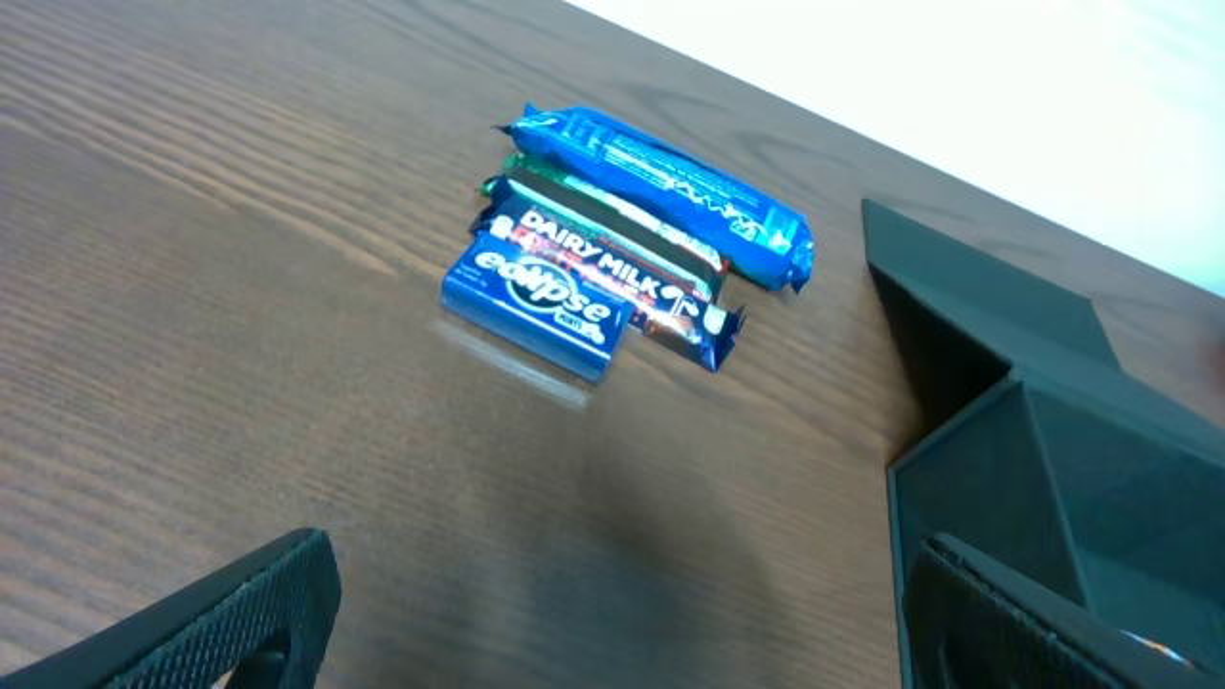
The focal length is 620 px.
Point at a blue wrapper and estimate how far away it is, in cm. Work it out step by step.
Pixel: (508, 288)
Opposite edges: (457, 264), (618, 345)
Apparent span = sqrt((618 - 457)^2 + (345 - 264)^2) = 180 px
True span ≈ 7.7 cm
Distance = focal length * true span / apparent span = 620 * 7.7 / 180 = 26.5 cm
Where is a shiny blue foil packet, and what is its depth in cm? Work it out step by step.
Pixel: (609, 154)
Opposite edges: (651, 213), (685, 153)
Apparent span = sqrt((685 - 651)^2 + (213 - 153)^2) = 69 px
True span ≈ 3.8 cm
Distance = focal length * true span / apparent span = 620 * 3.8 / 69 = 34.1 cm
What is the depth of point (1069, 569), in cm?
19.1
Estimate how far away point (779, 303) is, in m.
0.356
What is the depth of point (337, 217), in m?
0.287
